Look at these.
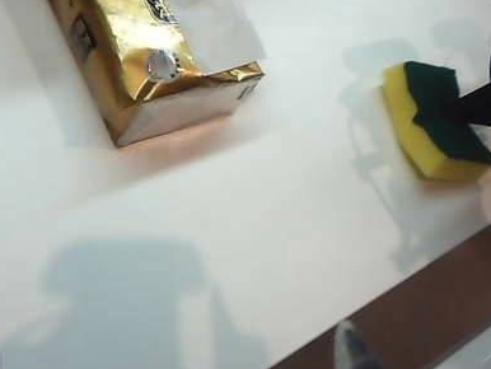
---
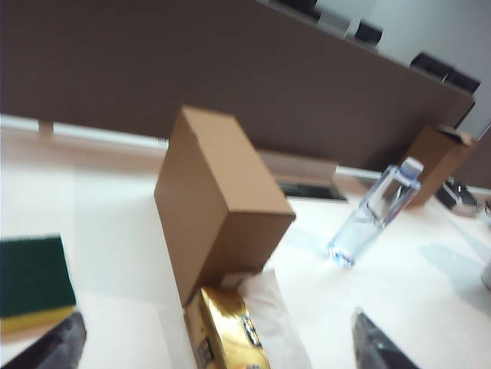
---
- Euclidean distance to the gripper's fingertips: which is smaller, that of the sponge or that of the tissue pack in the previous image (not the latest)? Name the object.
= tissue pack
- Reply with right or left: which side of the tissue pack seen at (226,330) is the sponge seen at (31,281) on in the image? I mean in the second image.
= left
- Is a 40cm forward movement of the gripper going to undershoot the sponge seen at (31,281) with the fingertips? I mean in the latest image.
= no
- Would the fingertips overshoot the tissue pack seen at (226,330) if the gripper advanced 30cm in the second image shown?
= yes
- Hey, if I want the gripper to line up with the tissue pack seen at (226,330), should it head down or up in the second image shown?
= down
